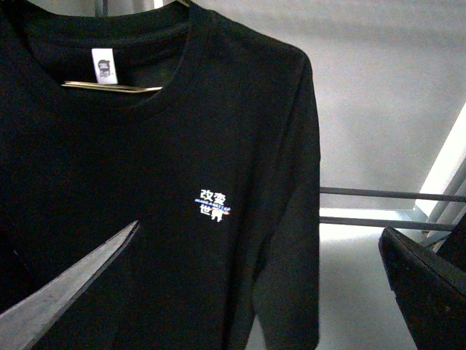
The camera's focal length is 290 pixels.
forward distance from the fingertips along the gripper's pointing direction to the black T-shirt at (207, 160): 18.1cm.
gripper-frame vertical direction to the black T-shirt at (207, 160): Down.
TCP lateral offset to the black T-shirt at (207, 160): 3.5cm to the left.
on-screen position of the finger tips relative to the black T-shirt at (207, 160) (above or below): Below.
